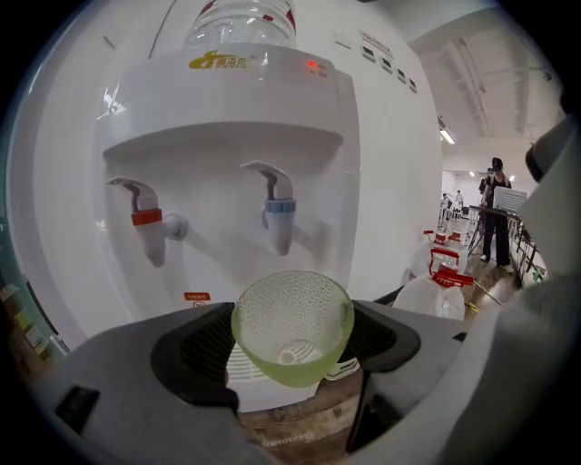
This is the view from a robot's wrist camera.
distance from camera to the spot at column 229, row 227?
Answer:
approx. 142 mm
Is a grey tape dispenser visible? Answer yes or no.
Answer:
no
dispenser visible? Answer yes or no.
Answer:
yes
